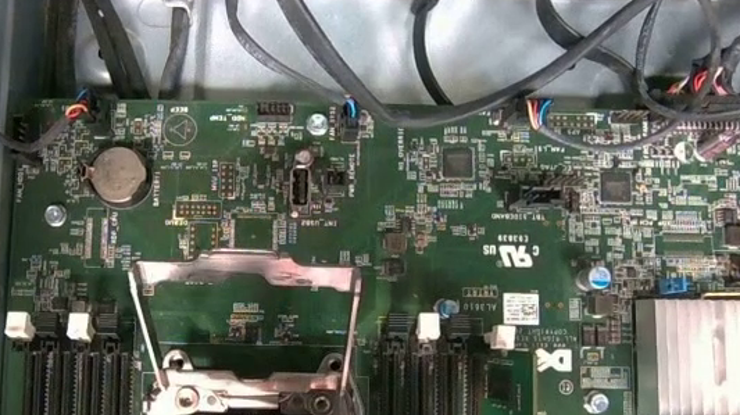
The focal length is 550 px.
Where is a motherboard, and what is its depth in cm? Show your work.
Pixel: (500, 299)
Edge pixels: (10, 342), (732, 359)
Size in pixels = sqrt((732 - 10)^2 + (359 - 342)^2) = 722 px
True size ≈ 24.4 cm
Depth = focal length * true size / size in pixels = 550 * 24.4 / 722 = 18.6 cm
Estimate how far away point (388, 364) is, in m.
0.193
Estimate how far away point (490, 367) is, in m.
0.182
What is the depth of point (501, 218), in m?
0.199
